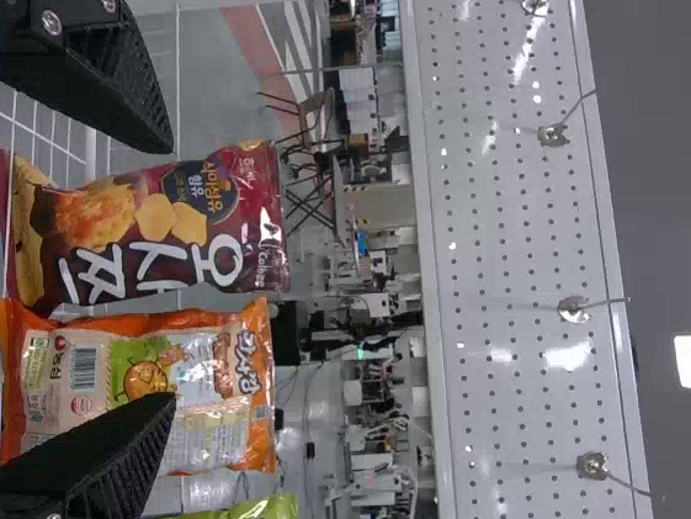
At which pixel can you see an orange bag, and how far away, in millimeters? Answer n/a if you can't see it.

(x=201, y=379), 426 millimetres

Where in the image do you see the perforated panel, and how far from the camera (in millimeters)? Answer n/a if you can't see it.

(x=509, y=286), 465 millimetres

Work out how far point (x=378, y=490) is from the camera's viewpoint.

6884 millimetres

